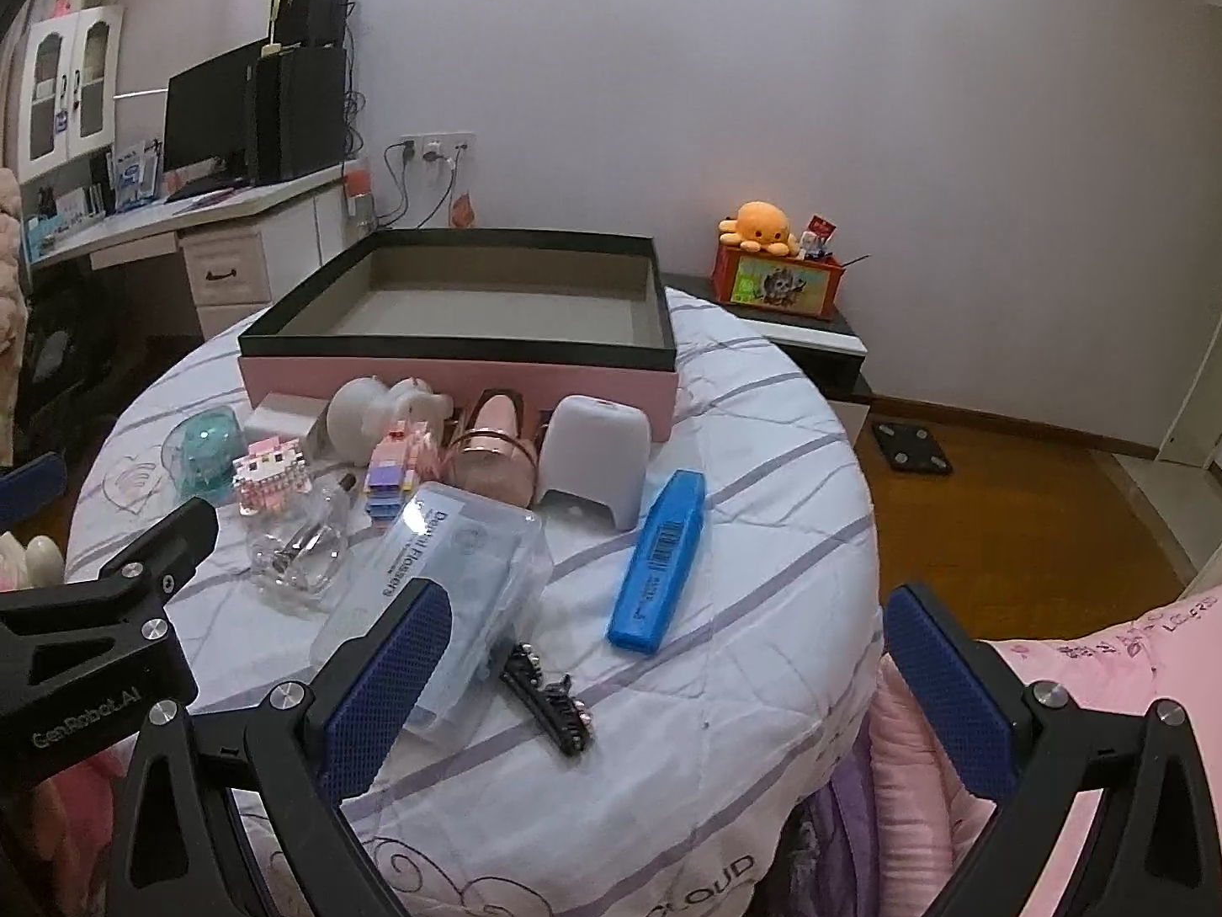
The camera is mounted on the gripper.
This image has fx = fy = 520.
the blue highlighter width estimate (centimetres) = 2.5
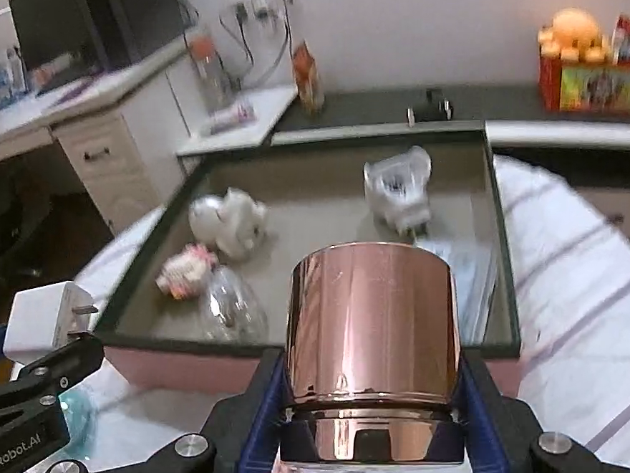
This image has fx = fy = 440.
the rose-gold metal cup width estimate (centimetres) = 4.2
